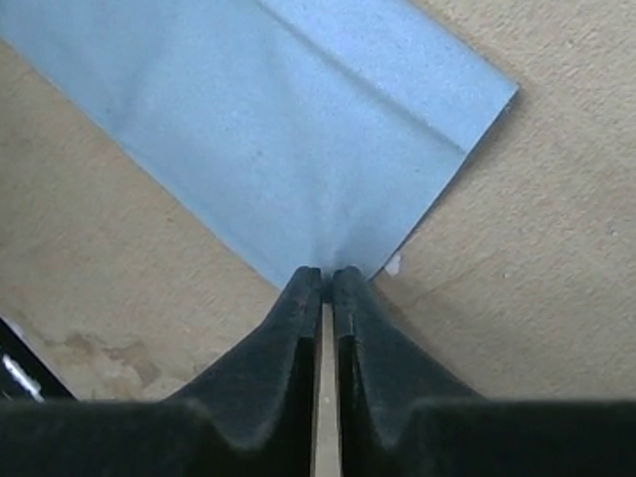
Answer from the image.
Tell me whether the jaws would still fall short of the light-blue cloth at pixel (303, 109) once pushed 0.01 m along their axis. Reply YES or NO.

YES

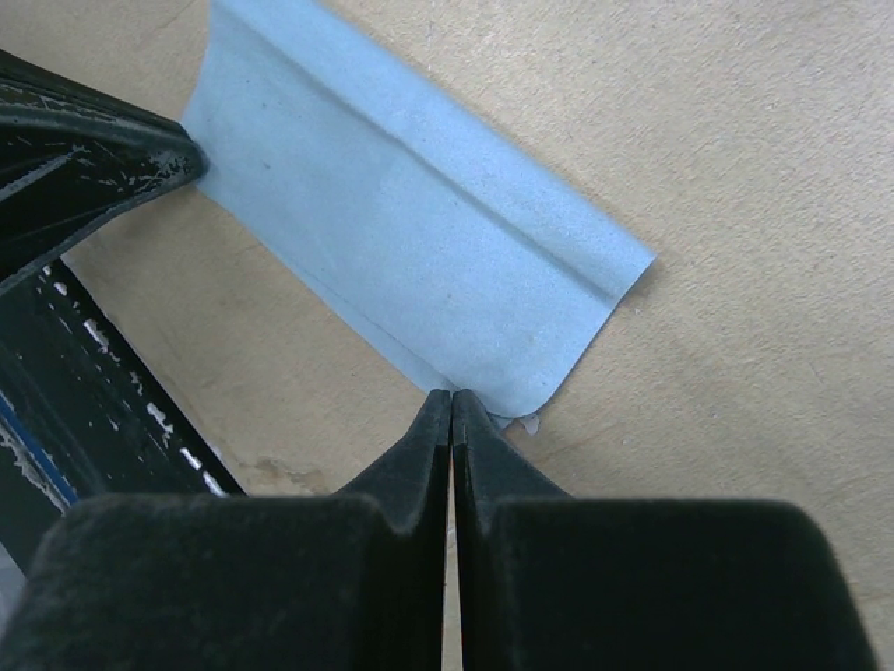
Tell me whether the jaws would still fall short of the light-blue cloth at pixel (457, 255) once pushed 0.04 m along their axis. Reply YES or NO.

NO

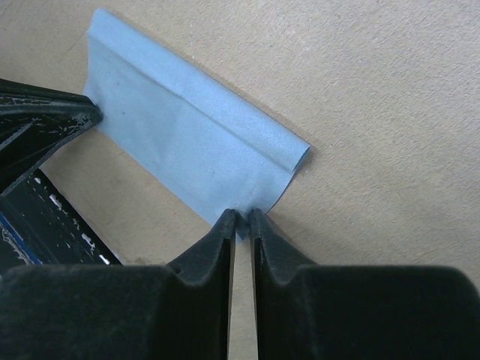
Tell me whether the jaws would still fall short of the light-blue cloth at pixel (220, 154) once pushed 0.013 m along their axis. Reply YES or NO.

YES

